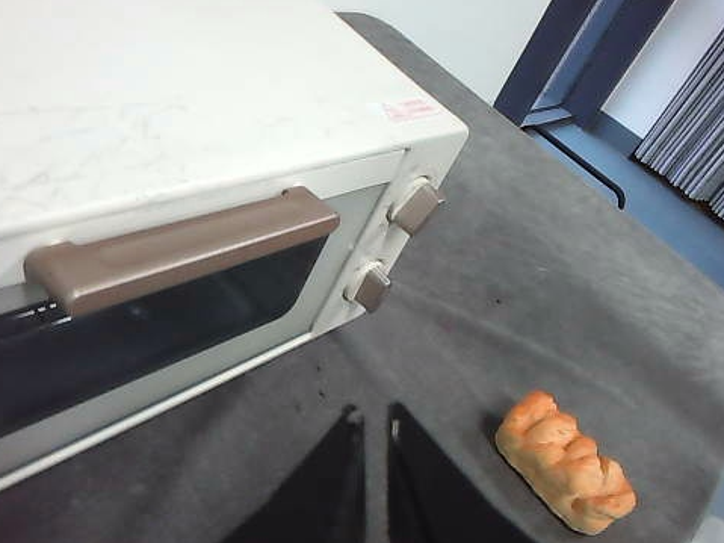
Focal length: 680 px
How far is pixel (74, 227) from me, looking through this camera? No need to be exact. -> 24cm
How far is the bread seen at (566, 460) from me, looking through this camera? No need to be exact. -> 48cm
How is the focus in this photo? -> The oven and tabletop are reasonably clear, while the gripper fingers at the bottom are blurry.
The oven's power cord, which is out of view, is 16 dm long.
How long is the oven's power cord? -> 16 dm
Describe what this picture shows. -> A white toaster oven with a brown handle and two knobs sits on a dark grey surface, with a small loaf of bread to its right and dark gripper fingers at the bottom edge.
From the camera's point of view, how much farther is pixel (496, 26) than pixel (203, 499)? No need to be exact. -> 104cm
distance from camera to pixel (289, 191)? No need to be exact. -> 32cm
